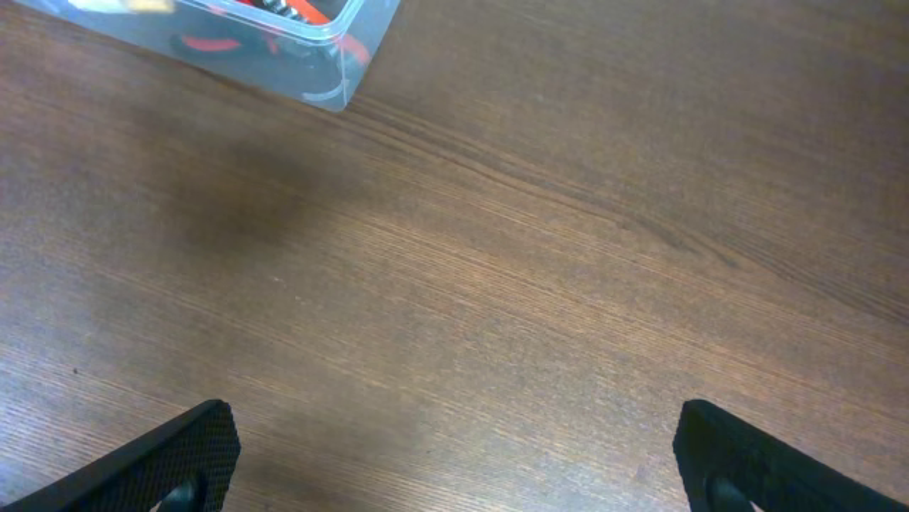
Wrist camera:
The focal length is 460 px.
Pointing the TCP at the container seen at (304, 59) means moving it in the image up.
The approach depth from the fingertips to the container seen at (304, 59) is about 26.5 cm.
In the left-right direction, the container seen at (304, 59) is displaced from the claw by 10.0 cm to the left.
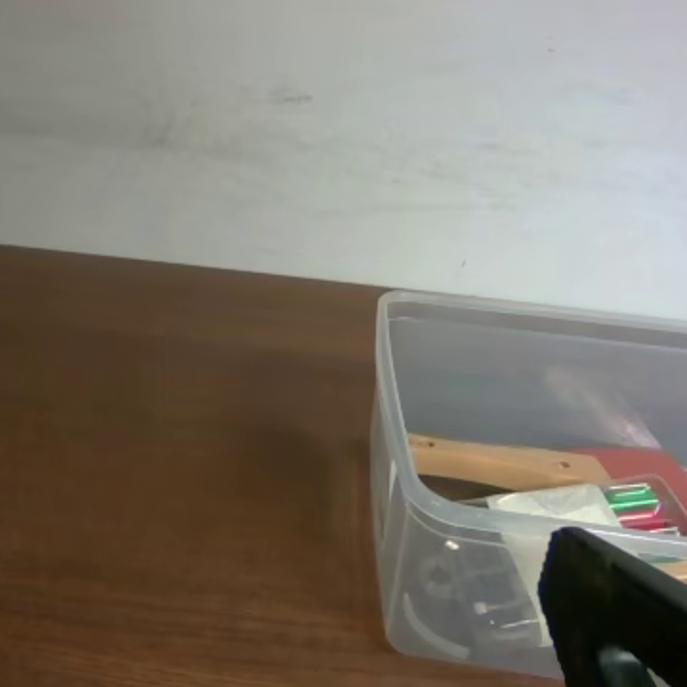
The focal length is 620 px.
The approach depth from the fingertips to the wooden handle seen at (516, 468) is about 21.1 cm.
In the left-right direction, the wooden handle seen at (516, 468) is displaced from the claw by 14.7 cm to the right.
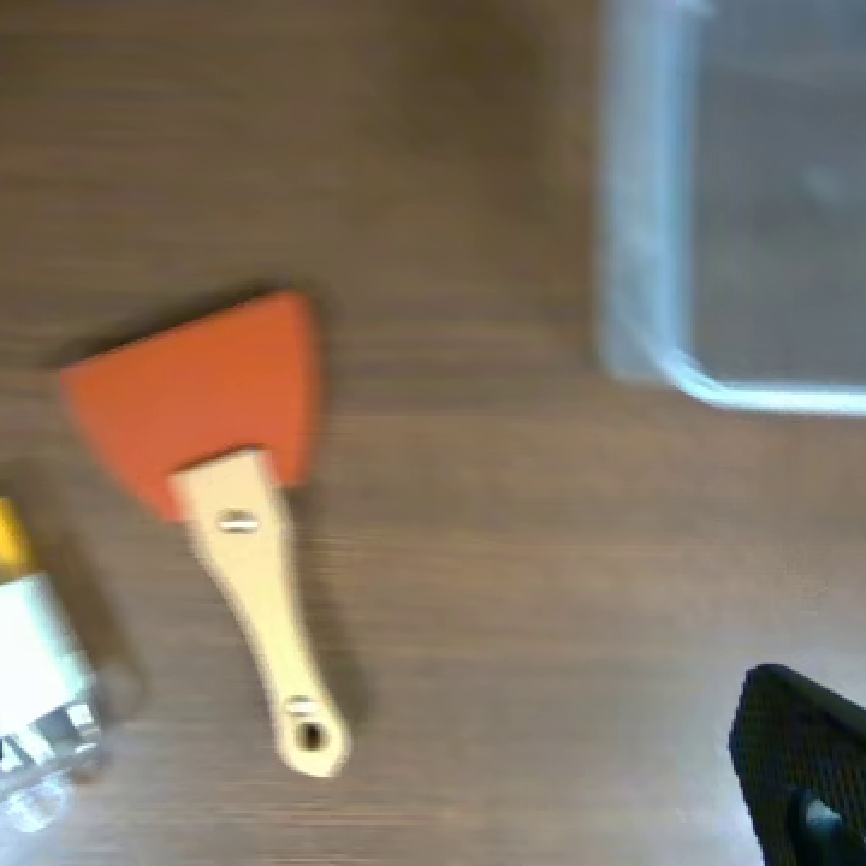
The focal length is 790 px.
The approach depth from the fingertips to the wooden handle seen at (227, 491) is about 18.7 cm.
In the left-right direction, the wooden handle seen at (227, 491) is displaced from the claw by 5.4 cm to the left.
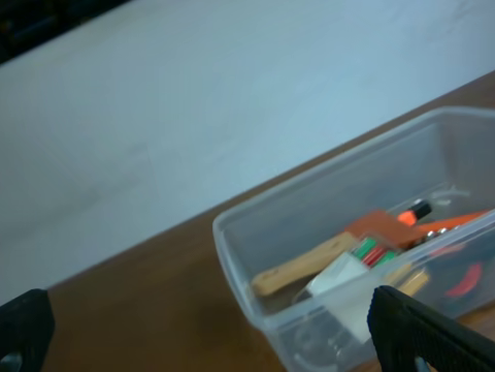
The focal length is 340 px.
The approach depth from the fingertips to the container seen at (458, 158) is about 30.4 cm.
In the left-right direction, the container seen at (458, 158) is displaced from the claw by 29.5 cm to the right.
